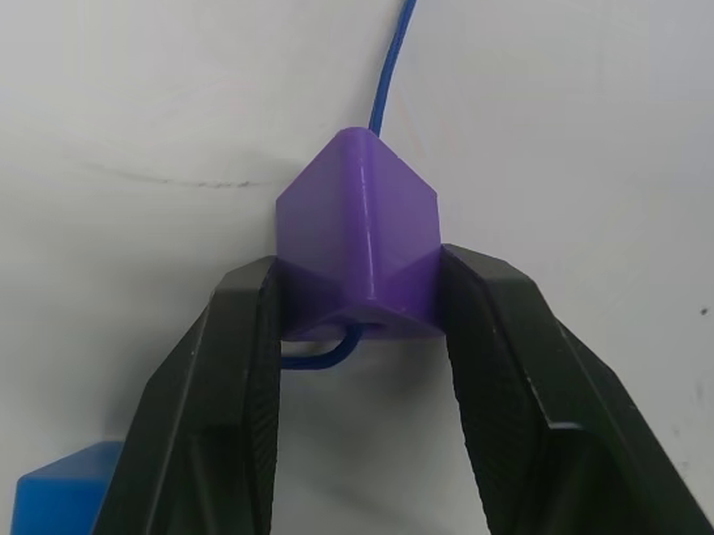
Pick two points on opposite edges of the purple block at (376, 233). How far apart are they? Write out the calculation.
Actual size ≈ 3.0 cm
Opposite edges: (277, 235), (438, 232)
Size in pixels = √((438 − 277)² + (235 − 232)²) = 161 px
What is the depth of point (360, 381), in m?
0.094
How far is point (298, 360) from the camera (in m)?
0.095
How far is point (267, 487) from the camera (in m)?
0.071
